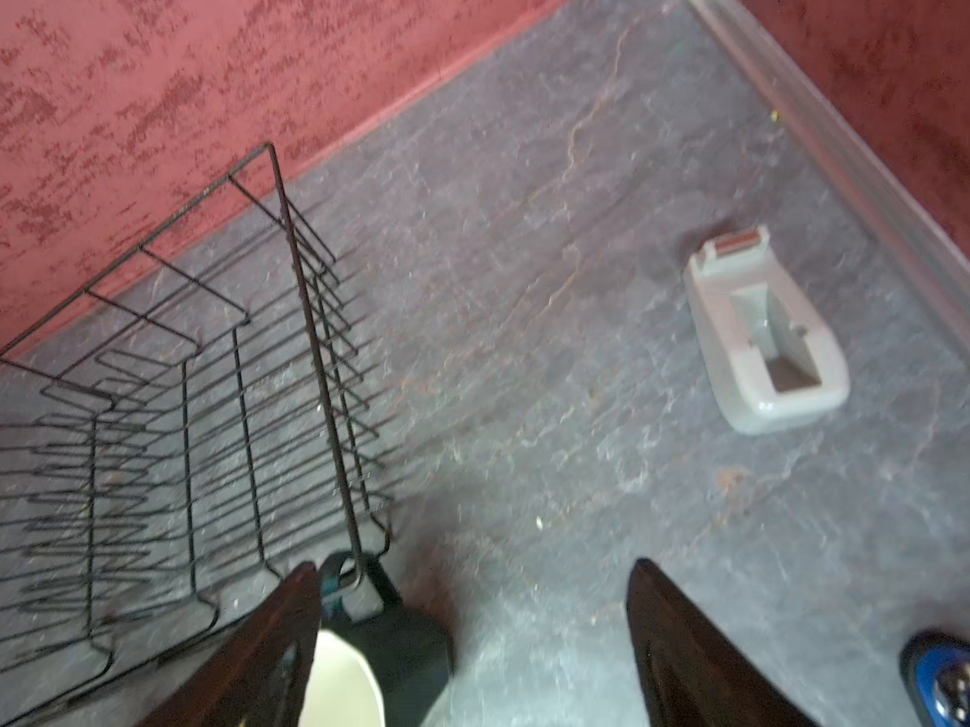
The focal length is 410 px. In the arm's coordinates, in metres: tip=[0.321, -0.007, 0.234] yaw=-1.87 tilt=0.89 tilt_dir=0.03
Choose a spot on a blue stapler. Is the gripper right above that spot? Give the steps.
Blue stapler: pixel (953, 680)
Going straight down, the gripper lands at: (590, 545)
Offset right in the picture ≈ 0.169 m
Offset up in the picture ≈ -0.053 m
Picture right, in the arm's axes = (cos(yaw), sin(yaw)) = (cos(-1.87), sin(-1.87)) = (-0.295, -0.956)
Picture up, in the arm's axes = (-sin(yaw), cos(yaw)) = (0.956, -0.295)
Move = offset right × picture right + offset up × picture up = 0.169 × (-0.295, -0.956) + (-0.053) × (0.956, -0.295) = (-0.101, -0.146) m
Target = tip + move = (0.321, -0.007) + (-0.101, -0.146) = (0.220, -0.153) m
Length of the move = √((-0.101)² + (-0.146)²) = 0.178 m
Lined up (within 0.02 m)? 0.178 ≥ 0.02, so no
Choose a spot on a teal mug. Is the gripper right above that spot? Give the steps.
Teal mug: pixel (397, 641)
Going straight down, the gripper lands at: (590, 545)
Offset right in the picture ≈ -0.107 m
Offset up in the picture ≈ -0.049 m
Picture right, in the arm's axes = (cos(yaw), sin(yaw)) = (cos(-1.87), sin(-1.87)) = (-0.295, -0.956)
Picture up, in the arm's axes = (-sin(yaw), cos(yaw)) = (0.956, -0.295)
Move = offset right × picture right + offset up × picture up = -0.107 × (-0.295, -0.956) + (-0.049) × (0.956, -0.295) = (-0.015, 0.117) m
Target = tip + move = (0.321, -0.007) + (-0.015, 0.117) = (0.306, 0.110) m
Length of the move = √((-0.015)² + 0.117²) = 0.118 m
Lined up (within 0.02 m)? 0.118 ≥ 0.02, so no
